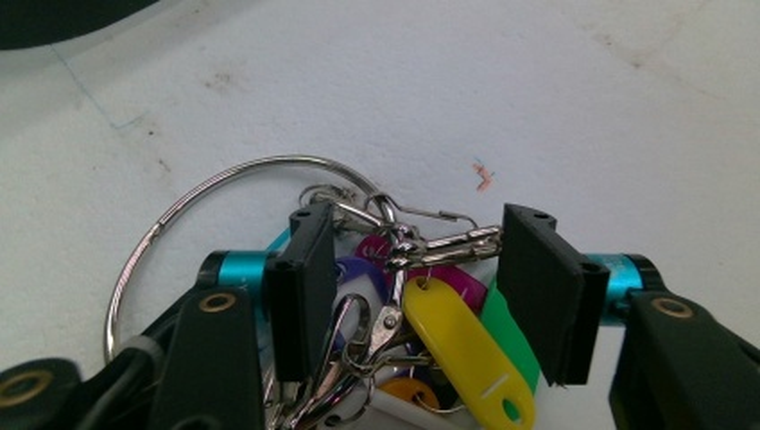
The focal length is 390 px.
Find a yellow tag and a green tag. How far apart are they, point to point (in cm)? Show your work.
Yellow tag: at (466, 353), depth ≈ 10.0 cm
Green tag: at (511, 344), depth ≈ 10.8 cm
Offset in the image plane ≈ 1.4 cm
Depth offset = 10.8 − 10.0 = 0.8 cm
Straight-line distance = √(offset in the image plane² + depth offset²) = √(1.4² + 0.8²) = 1.6 cm
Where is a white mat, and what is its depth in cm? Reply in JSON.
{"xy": [538, 99], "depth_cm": 15.7}
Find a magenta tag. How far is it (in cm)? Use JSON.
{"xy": [470, 289], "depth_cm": 12.0}
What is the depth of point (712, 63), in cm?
16.8
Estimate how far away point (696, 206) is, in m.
0.14
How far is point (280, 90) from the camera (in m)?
0.15
